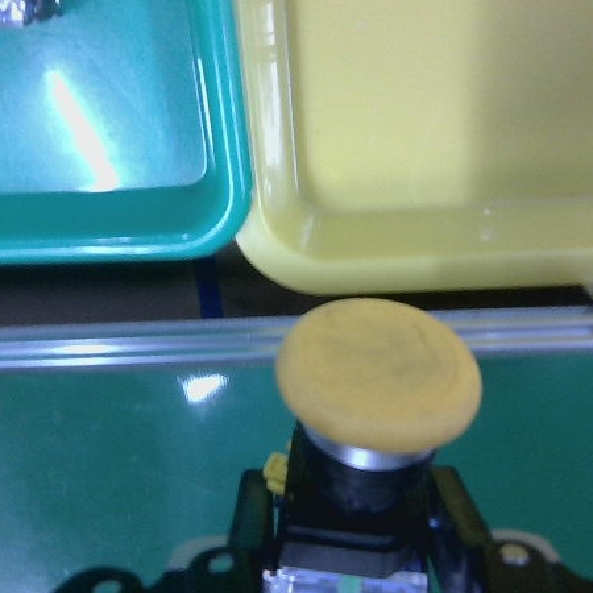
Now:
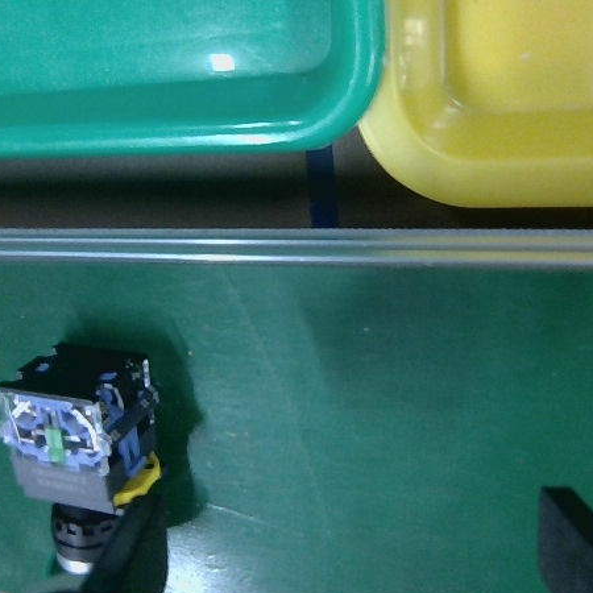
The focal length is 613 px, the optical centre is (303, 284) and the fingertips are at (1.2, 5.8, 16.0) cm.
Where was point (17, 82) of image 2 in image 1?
out of view
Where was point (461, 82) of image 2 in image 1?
[312, 197]
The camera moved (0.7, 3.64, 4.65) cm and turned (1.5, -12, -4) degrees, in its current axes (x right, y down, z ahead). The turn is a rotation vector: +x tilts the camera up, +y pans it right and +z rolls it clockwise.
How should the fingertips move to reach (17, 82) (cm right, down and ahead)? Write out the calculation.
Match in image 1: out of view, so can't triangulate
Estimated depth ~ 23.6 cm
Right of the camera = (x - centre x) * depth / focal length = (17 - 303) * 23.6 / 613 = -11.0 cm
Down from the camera = (y - centre y) * depth / focal length = (82 - 284) * 23.6 / 613 = -7.8 cm
From the fingertips = (right, down, depth) - fingertips = (-11.0, -7.8, 23.6) - (1.2, 5.8, 16.0) = (-12.2, -13.6, 7.6) cm
Would closing now pinch that exact spot? no
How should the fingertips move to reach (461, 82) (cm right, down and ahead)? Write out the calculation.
Match in image 1: (312, 197)
Lens distortion: small
Without the rotation = (312, 197) rotated by (-1.5, 12, 4) degrees = (448, 217)
Shift in y = 217 - 82 = 135 px
Pixels from centre = 217 - 284 = -67 px
Depth = (focal length * move down - pixels from centre * move ahead) / shift = (613 * 3.64 - (-67) * 4.65) / 135 = (2231.32 - (-311.55)) / 135 = 2542.87 / 135 = 18.8 cm
Right of the camera = (x - centre x) * depth / focal length = (461 - 303) * 18.8 / 613 = 4.8 cm
Down from the camera = (y - centre y) * depth / focal length = (82 - 284) * 18.8 / 613 = -6.2 cm
From the fingertips = (right, down, depth) - fingertips = (4.8, -6.2, 18.8) - (1.2, 5.8, 16.0) = (3.6, -12.0, 2.8) cm
Would closing now pinch that exact spot? no
